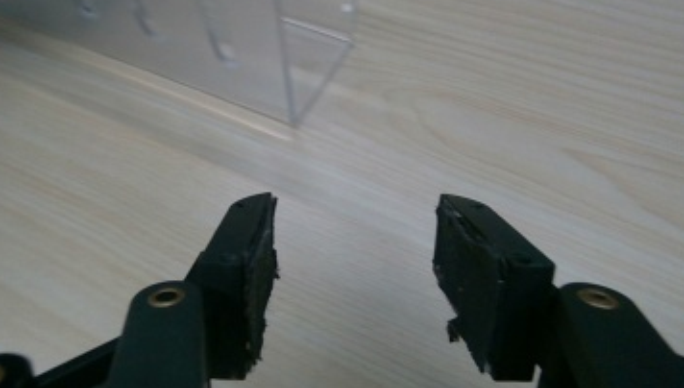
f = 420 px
In terms of distance to the camera, which is greater: the point at x=139, y=41 or the point at x=56, y=287? Answer in a sentence. I'd go with the point at x=139, y=41.
Which one is closer up, the point at x=606, y=100 or the point at x=58, y=216? Answer in a sentence. The point at x=58, y=216 is closer.
Which has the larger distance to the camera, the point at x=362, y=300 or the point at x=302, y=2? Tell me briefly. The point at x=302, y=2.
What is the depth value of the point at x=654, y=127? Answer in a sentence. The depth is 0.194 metres.
Please determine how far apart the point at x=58, y=216 and the point at x=139, y=41 are. Tell me briefly. Estimated: 0.086 metres.
